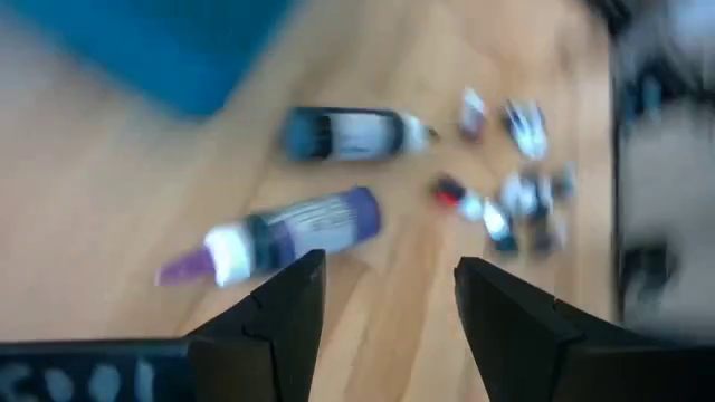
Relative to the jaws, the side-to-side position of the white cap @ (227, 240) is seven centimetres to the left.
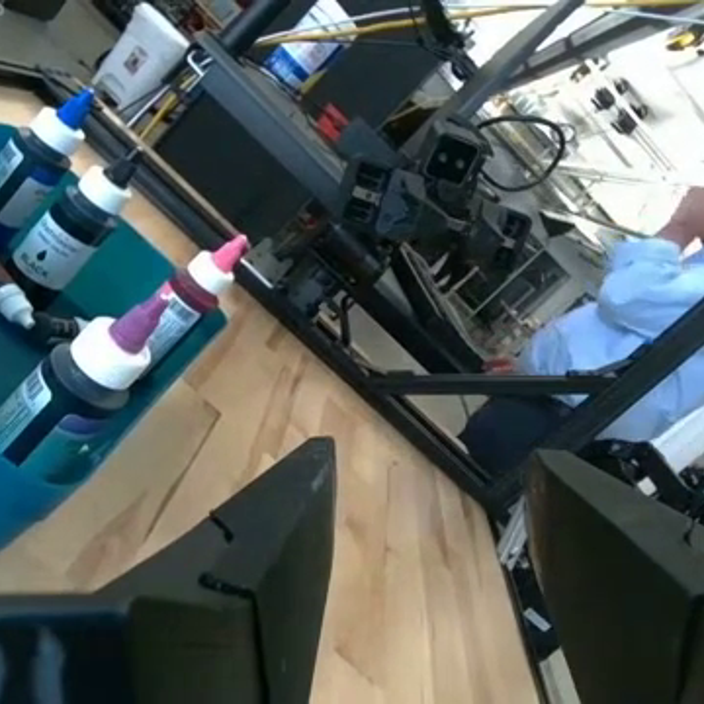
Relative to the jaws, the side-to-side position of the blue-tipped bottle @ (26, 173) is twenty-one centimetres to the left.
